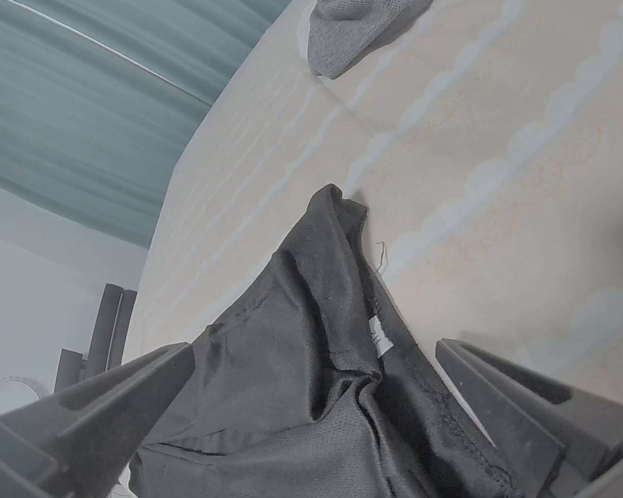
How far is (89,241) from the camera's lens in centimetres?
192.8

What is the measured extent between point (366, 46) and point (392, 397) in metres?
0.294

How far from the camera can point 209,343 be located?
0.218 meters

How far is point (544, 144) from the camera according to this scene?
0.090 metres

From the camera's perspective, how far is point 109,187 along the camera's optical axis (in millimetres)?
1699

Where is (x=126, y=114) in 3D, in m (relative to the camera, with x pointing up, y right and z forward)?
(0.818, -1.169, 1.295)

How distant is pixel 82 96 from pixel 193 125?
2.509ft

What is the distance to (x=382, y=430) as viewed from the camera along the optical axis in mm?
98

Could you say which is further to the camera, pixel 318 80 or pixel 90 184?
pixel 90 184

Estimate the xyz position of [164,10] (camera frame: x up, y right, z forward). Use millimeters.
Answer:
(1184, -757, 888)

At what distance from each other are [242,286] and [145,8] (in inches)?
62.02

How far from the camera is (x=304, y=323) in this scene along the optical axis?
150mm

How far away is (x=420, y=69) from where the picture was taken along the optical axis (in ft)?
0.522

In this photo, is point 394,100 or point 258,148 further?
point 258,148

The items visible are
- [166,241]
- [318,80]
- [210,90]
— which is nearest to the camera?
[318,80]

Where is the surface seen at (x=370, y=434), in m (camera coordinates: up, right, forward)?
(-0.080, 0.025, 0.100)

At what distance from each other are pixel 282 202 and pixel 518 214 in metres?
0.197

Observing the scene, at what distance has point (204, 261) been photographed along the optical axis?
374 mm

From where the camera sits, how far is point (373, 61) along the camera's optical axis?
0.673 feet

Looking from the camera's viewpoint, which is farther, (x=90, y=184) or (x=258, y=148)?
(x=90, y=184)

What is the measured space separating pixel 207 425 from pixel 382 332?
18.7 cm

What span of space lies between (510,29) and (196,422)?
0.401 m

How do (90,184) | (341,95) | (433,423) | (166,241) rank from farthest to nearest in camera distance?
(90,184), (166,241), (341,95), (433,423)
